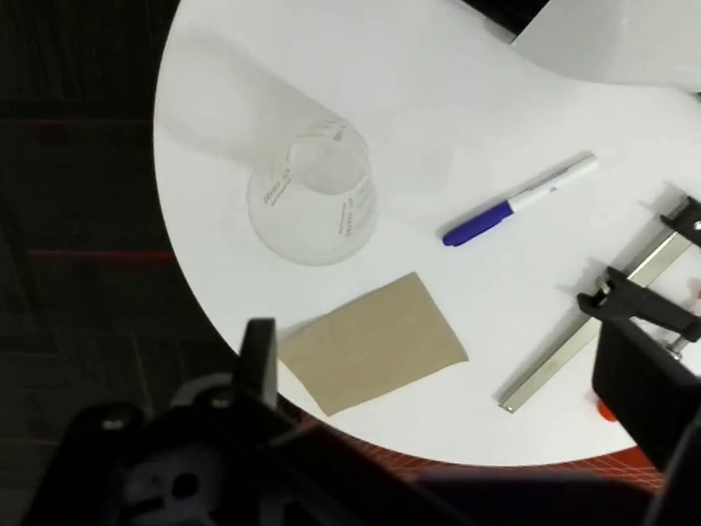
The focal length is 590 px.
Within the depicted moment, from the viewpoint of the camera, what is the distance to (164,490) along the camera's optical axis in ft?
0.36

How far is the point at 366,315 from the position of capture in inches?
22.35

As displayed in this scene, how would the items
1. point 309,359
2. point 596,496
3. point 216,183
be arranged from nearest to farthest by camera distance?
point 596,496
point 216,183
point 309,359

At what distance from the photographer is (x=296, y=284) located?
1.844 feet

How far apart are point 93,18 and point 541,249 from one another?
967 millimetres

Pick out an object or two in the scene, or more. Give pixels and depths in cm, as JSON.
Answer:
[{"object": "cup", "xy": [318, 195], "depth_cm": 50.4}, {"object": "purple-capped marker", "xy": [519, 200], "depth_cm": 50.3}]

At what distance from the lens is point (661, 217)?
498 millimetres

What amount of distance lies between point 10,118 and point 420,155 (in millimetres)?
1044

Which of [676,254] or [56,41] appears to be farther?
[56,41]

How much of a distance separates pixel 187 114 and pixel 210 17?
0.08 meters

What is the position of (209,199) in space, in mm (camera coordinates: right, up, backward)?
(-128, 58, -533)

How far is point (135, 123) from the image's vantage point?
3.858ft

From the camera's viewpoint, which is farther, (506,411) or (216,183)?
(506,411)

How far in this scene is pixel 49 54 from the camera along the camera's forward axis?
112.9 centimetres

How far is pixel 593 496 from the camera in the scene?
0.303 feet

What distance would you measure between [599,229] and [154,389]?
1242 millimetres

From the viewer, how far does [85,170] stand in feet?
4.03

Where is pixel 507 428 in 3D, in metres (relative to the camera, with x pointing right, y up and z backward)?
(0.162, -0.172, -0.619)
